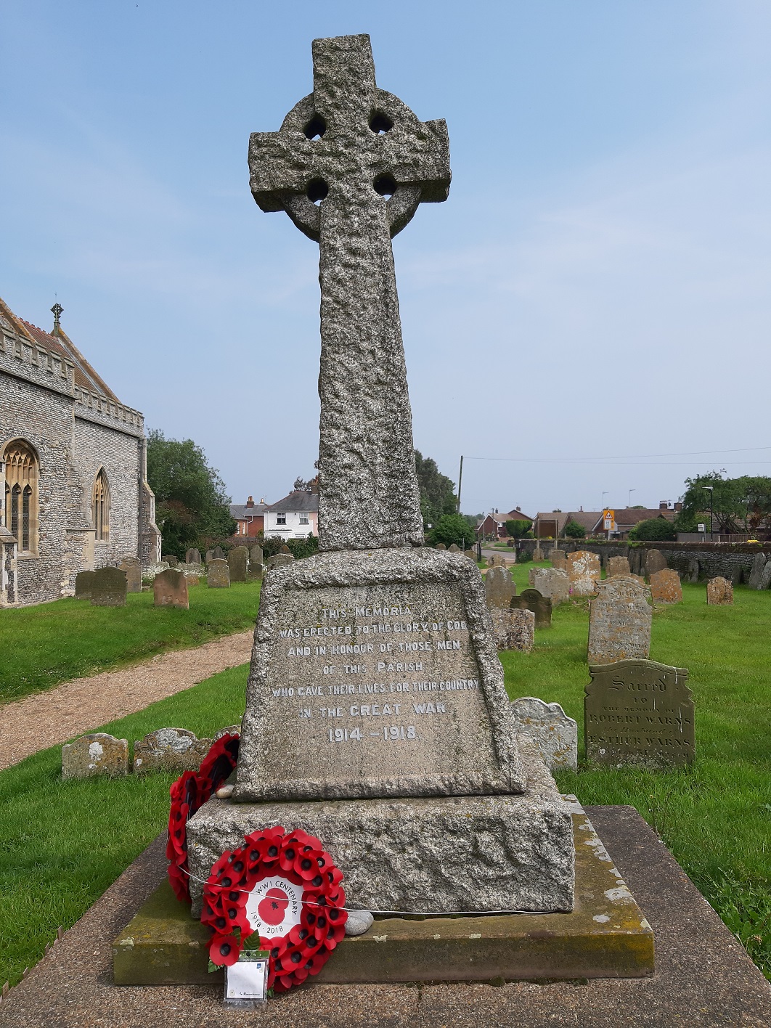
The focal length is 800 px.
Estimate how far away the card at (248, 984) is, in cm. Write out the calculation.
Endpoints: (239, 960), (239, 1003)
Physical size ≈ 13.6 cm
Apparent size = 1003 - 960 = 43 px
Distance = focal length * physical size / apparent size = 800 * 13.6 / 43 = 253.0 cm
